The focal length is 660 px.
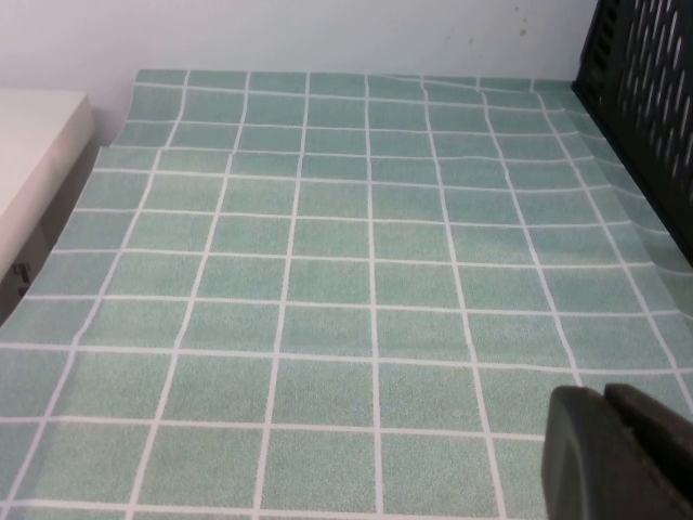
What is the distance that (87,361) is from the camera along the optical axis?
32.4cm

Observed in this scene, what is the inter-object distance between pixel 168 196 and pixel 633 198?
31.5cm

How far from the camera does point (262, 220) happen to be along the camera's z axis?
0.422m

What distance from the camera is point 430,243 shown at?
409 millimetres

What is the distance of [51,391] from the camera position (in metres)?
0.309

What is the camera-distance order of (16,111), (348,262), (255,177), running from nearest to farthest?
1. (348,262)
2. (255,177)
3. (16,111)

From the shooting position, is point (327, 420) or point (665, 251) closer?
point (327, 420)

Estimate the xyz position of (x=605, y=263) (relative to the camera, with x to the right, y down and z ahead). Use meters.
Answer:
(0.154, -0.002, 0.396)

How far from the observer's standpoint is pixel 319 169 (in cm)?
47.2

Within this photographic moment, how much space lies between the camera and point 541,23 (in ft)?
1.853

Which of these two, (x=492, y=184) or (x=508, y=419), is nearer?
(x=508, y=419)

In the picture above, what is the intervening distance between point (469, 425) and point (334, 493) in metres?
0.071

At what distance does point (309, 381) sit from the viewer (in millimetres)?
319

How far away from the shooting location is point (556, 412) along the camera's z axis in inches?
4.38

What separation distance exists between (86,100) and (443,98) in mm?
299

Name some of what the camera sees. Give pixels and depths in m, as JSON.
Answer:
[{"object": "holder", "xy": [644, 98], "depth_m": 0.467}]

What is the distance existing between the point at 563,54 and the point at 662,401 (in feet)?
1.210

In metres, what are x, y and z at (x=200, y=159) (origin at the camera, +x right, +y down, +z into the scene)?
(-0.106, -0.078, 0.475)
